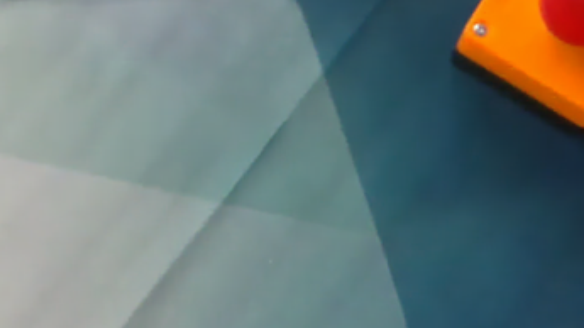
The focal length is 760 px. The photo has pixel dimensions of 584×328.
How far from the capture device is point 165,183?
16.66 inches

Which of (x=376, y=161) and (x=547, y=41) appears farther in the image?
(x=376, y=161)

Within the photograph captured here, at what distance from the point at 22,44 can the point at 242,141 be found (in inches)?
5.09

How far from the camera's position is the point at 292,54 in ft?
1.380

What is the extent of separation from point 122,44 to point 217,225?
0.365 feet

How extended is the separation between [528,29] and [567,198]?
0.345 ft

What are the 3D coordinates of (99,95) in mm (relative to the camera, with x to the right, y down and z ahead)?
(-103, -37, 429)

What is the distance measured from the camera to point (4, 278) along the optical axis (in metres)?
0.428

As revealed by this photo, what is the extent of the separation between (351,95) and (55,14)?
166mm

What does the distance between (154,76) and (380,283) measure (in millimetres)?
165

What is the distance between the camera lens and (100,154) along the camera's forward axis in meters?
0.427

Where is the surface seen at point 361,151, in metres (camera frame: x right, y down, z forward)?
(0.038, -0.007, 0.413)

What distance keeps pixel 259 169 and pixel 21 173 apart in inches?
5.00

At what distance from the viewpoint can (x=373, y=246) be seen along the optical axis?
40.9 cm

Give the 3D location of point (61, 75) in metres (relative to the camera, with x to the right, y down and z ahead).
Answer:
(-0.123, -0.048, 0.432)

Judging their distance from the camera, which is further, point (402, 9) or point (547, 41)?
point (402, 9)

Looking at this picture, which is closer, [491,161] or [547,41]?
[547,41]

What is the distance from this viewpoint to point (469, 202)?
15.95 inches

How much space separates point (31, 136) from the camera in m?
0.432

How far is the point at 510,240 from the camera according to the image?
0.401 meters

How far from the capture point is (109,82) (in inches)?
16.90
